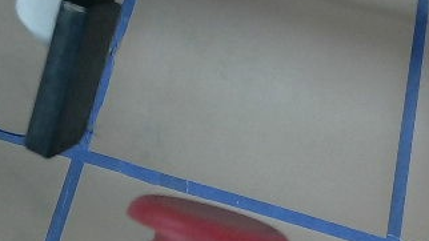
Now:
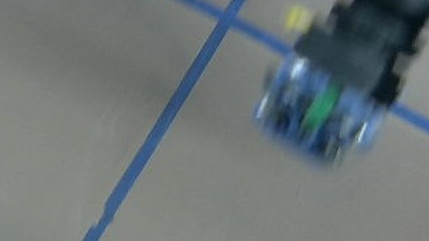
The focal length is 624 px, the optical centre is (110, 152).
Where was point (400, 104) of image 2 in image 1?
[265, 203]
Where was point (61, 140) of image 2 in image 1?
out of view
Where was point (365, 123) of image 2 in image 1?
moved
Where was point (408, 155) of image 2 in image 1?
out of view
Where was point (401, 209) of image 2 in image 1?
out of view
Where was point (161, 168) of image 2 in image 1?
out of view
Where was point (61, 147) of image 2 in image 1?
out of view
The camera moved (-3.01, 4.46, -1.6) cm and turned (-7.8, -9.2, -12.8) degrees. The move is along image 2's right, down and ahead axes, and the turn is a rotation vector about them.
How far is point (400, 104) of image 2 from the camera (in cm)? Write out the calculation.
Same point in image 1: (265, 203)
Lens distortion: small
Corrected for the turn = (265, 203) rotated by (7.8, 9.2, 12.8) degrees = (368, 165)
Shift in y = 165 − 104 = 61 px
Pixels from centre = 165 − 152 = 13 px
Depth = (focal length × move down − pixels from centre × move ahead) ÷ shift = (624 × 4.46 − 13 × (-1.6)) ÷ 61 = (2783.04 − (-20.8)) ÷ 61 = 2803.84 ÷ 61 = 46.0 cm
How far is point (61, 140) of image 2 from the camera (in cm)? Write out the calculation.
Same point in image 1: out of view, so can't triangulate
Depth by eye ≈ 46.4 cm
